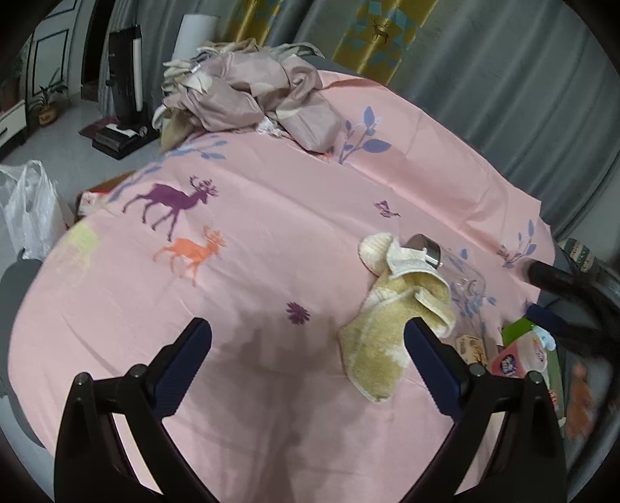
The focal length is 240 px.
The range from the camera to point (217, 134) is 38.2 centimeters.
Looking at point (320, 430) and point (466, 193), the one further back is point (466, 193).
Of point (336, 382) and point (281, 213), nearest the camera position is point (336, 382).
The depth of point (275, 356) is 19.9 centimeters.
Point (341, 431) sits 17.1 centimeters from the camera.
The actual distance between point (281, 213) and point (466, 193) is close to 50.9 centimeters.
